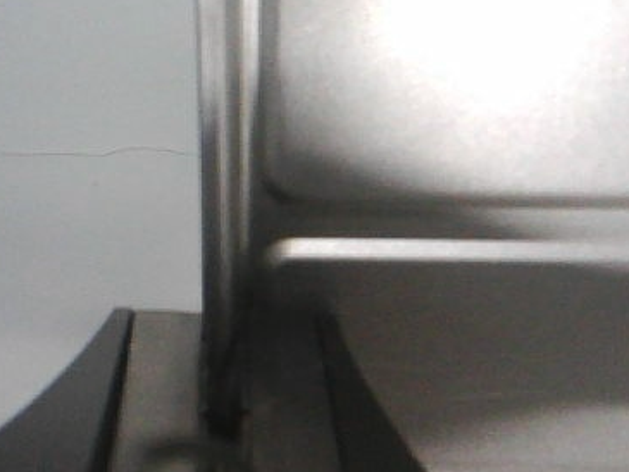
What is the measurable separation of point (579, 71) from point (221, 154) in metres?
0.051

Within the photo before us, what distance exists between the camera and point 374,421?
0.094m

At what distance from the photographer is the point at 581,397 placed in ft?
0.455

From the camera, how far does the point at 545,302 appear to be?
0.131 metres

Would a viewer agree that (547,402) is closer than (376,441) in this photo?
No

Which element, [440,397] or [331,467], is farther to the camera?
[440,397]

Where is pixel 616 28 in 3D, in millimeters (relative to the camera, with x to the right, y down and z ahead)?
(40, -28, 120)

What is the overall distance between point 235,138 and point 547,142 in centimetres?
4.4

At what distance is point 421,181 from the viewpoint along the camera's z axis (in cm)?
12.2

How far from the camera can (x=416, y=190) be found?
0.122 meters

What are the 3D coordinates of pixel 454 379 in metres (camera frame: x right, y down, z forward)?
(0.021, 0.022, 0.136)

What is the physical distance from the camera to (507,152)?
123 mm

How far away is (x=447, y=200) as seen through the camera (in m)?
0.124

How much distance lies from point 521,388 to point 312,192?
0.152ft

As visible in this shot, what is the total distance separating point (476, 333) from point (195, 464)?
5.5 cm

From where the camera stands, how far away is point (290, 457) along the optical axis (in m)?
0.086

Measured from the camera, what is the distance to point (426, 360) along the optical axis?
0.436 ft

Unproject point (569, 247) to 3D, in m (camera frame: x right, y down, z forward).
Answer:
(0.036, 0.001, 0.126)

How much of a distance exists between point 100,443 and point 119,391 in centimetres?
1.7

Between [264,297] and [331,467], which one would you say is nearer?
[331,467]
